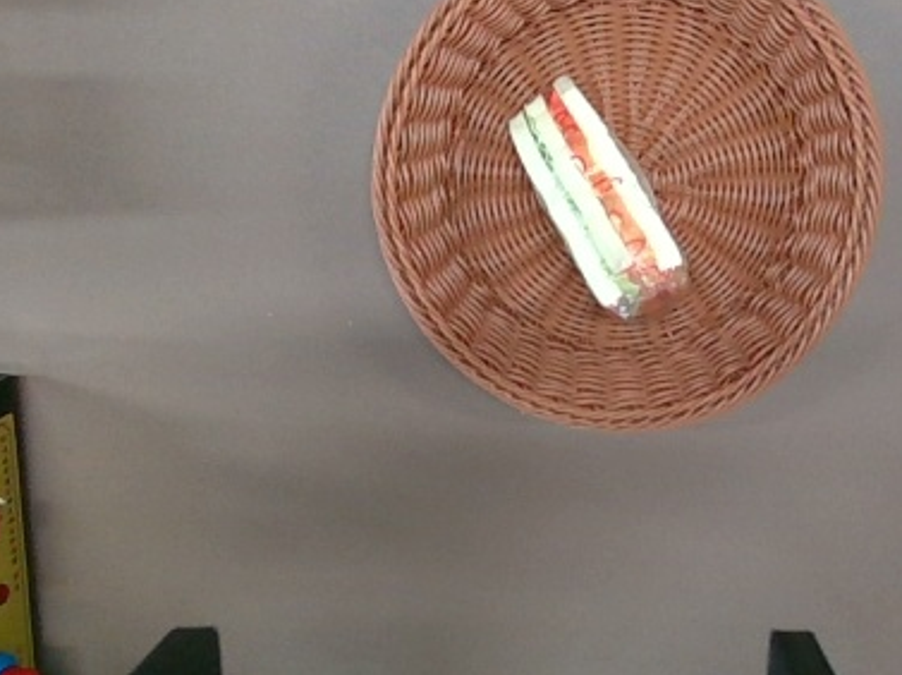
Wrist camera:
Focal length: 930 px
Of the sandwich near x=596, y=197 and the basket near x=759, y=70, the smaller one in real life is the sandwich.
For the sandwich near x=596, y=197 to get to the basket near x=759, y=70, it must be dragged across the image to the right.
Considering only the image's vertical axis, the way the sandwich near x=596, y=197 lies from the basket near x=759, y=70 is down.
